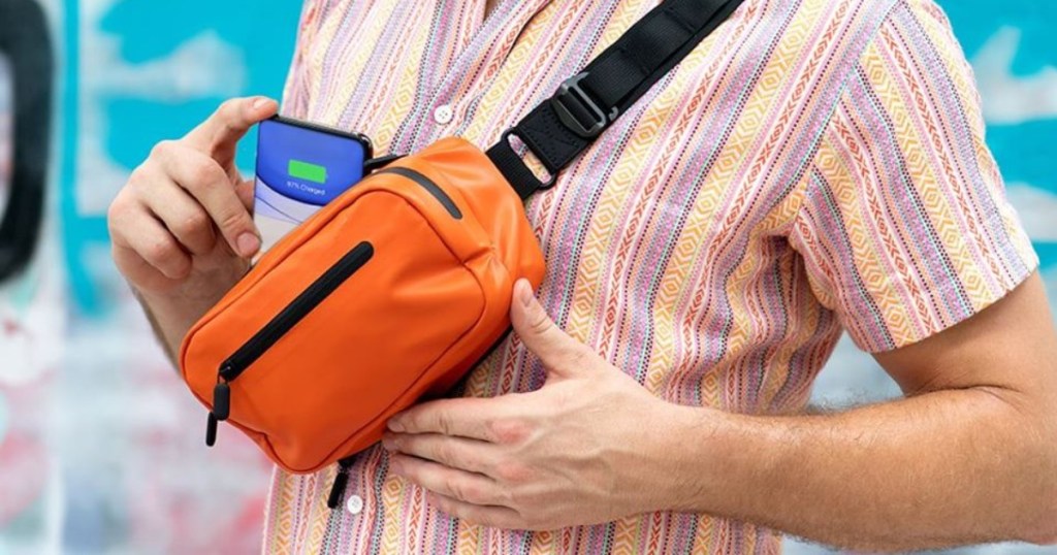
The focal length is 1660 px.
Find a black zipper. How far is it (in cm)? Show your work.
Position in the image: (280, 330)
Endpoints: (206, 444), (364, 241)
Apparent size = sqrt((364 - 206)^2 + (444 - 241)^2) = 257 px
Physical size ≈ 14.8 cm
Distance from the camera = focal length * physical size / apparent size = 1660 * 14.8 / 257 = 95.6 cm
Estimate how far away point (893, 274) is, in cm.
102.5
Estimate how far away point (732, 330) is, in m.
1.051
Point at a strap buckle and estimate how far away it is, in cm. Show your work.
Position in the image: (581, 105)
Endpoints: (559, 86), (601, 133)
Apparent size = sqrt((601 - 559)^2 + (133 - 86)^2) = 63 px
Physical size ≈ 3.9 cm
Distance from the camera = focal length * physical size / apparent size = 1660 * 3.9 / 63 = 102.8 cm
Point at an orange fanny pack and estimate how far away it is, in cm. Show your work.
Position in the image: (366, 306)
Endpoints: (209, 439), (513, 189)
Apparent size = sqrt((513 - 209)^2 + (439 - 189)^2) = 394 px
Physical size ≈ 22.8 cm
Distance from the camera = focal length * physical size / apparent size = 1660 * 22.8 / 394 = 96.1 cm
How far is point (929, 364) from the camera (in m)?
1.051
